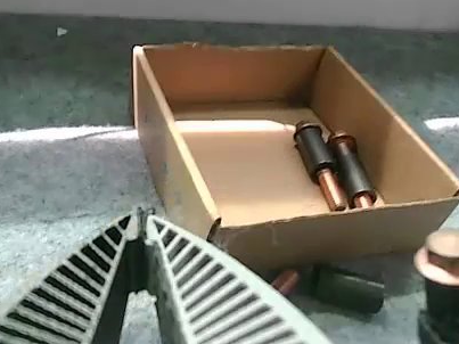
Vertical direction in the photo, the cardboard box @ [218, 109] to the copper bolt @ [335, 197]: down.
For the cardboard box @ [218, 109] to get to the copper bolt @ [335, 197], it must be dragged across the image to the right.
